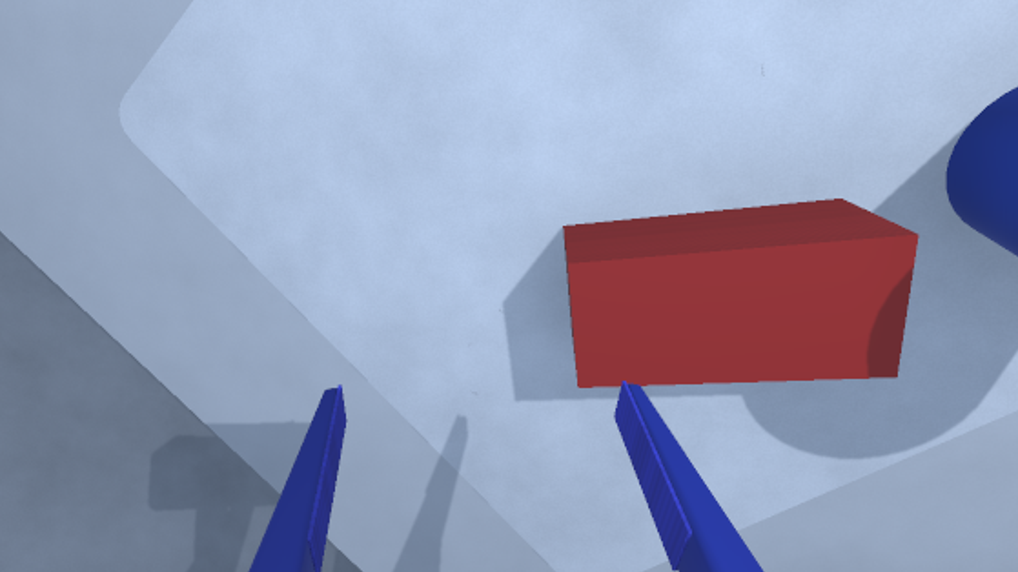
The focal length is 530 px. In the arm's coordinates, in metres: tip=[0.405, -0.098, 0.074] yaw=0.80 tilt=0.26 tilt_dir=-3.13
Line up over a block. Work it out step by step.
Block: at (740, 296)
Spot straight below the gripper: (505, 259)
Gap right in the image ≈ 0.069 m
Gap up in the image ≈ 0.007 m (measured parallel to the ground, though from here the point appears below the landing spot)
Image right, in the arm's axes = (cos(yaw), sin(yaw)) = (cos(0.80), sin(0.80)) = (0.697, 0.717)
Image up, in the arm's axes = (-sin(yaw), cos(yaw)) = (-0.717, 0.697)
Move = gap right × image right + gap up × image up = 0.069 × (0.697, 0.717) + 0.007 × (-0.717, 0.697) = (0.043, 0.054) m
Target = tip + move = (0.405, -0.098) + (0.043, 0.054) = (0.448, -0.044) m
Distance to move = √(0.043² + 0.054²) = 0.069 m
Lined up already (within 0.02 m)? 0.069 ≥ 0.02, so no
